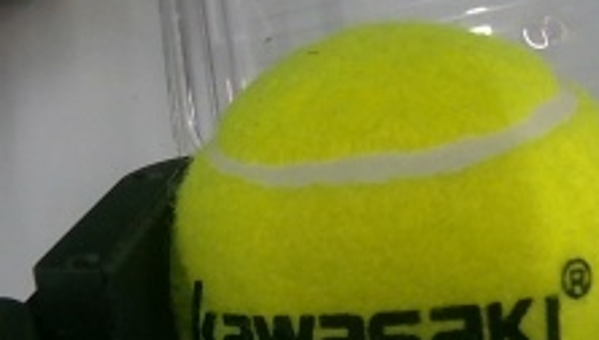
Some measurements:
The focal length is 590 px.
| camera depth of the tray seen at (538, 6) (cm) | 23.8 |
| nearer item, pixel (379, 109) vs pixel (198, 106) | pixel (379, 109) |
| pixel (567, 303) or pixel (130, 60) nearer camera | pixel (567, 303) |
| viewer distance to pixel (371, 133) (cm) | 6.8 |
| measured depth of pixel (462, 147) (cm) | 6.6 |
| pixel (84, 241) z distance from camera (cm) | 7.8 |
